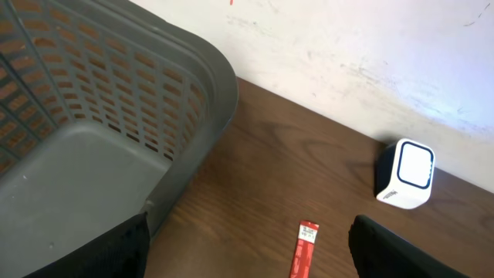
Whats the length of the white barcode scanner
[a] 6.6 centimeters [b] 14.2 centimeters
b
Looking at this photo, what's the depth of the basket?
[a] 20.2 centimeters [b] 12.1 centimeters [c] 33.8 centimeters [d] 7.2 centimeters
c
